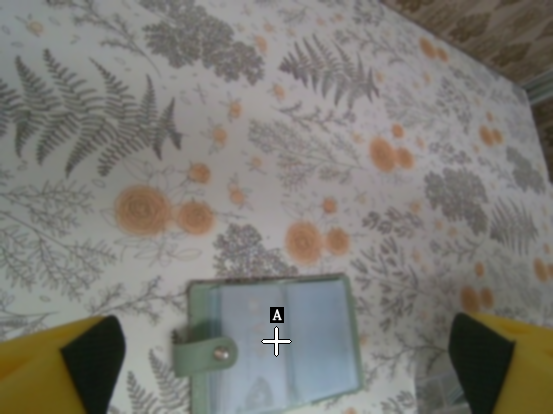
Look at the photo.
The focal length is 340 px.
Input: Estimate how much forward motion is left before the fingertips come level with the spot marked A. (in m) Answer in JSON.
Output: {"answer_m": 0.129}
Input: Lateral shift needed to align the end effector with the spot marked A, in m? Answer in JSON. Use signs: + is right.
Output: {"right_m": -0.004}
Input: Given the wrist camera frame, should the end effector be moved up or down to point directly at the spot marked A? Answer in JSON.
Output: {"answer": "down"}
